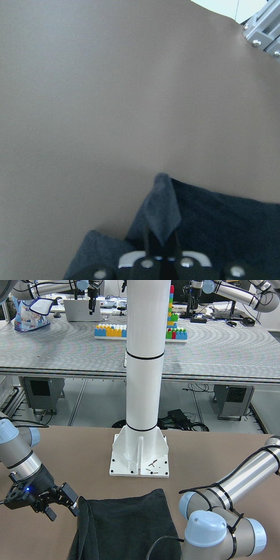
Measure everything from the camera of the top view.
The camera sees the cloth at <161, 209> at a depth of 0.167 metres.
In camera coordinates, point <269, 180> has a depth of 0.268 metres.
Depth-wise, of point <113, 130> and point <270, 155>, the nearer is point <113, 130>.
